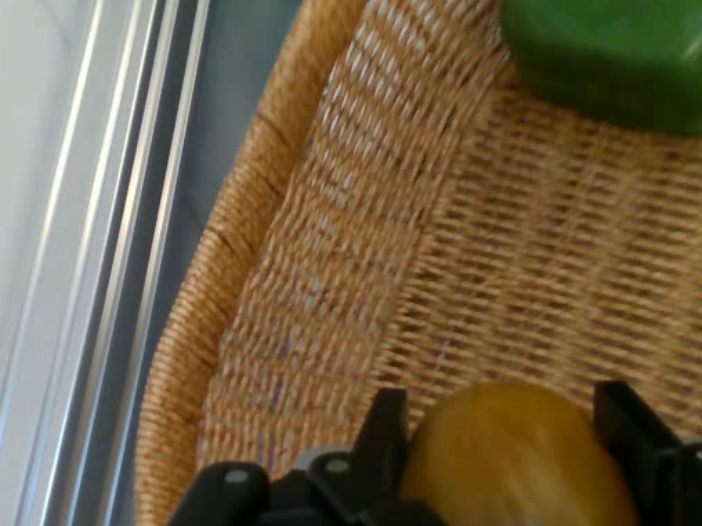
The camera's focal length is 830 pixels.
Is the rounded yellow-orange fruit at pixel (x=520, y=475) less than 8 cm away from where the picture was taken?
No
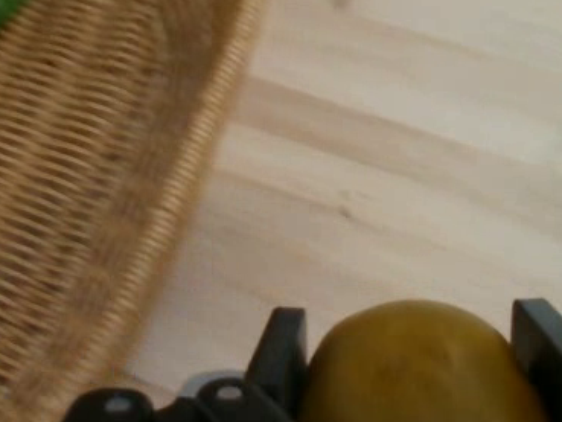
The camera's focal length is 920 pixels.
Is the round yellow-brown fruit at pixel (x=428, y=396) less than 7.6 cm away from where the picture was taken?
No
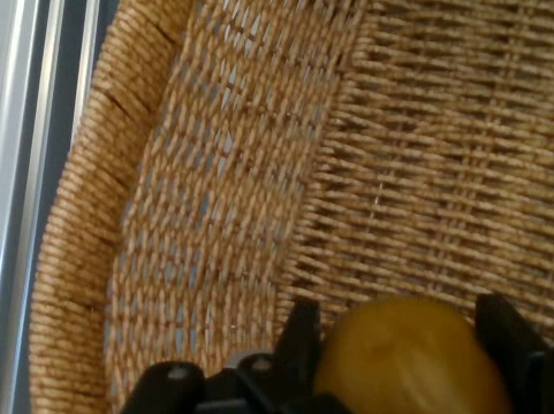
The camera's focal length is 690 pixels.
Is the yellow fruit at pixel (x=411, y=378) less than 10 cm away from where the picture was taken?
No
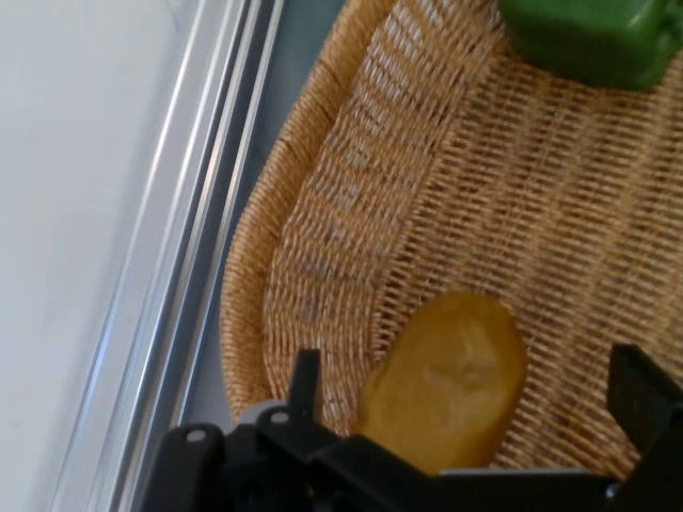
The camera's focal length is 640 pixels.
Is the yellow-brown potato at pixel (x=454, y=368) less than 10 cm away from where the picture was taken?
No
